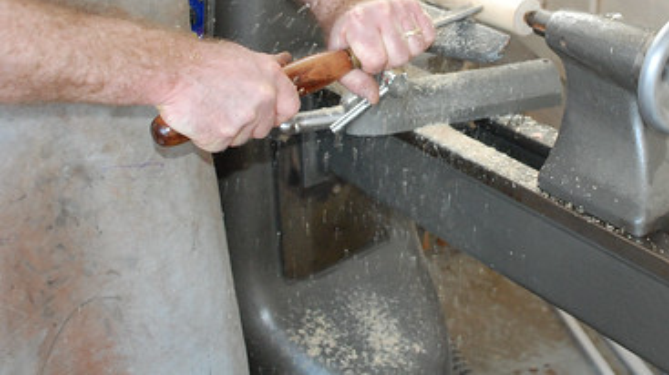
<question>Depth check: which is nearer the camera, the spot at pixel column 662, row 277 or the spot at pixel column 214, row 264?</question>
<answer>The spot at pixel column 662, row 277.</answer>
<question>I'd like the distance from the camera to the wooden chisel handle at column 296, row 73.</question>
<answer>1.33 m.</answer>
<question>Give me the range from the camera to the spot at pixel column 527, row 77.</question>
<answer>1.60 m.</answer>
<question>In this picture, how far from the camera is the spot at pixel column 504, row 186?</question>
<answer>1.45 m.</answer>
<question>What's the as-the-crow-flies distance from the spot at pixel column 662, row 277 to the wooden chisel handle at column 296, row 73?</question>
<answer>0.39 m.</answer>
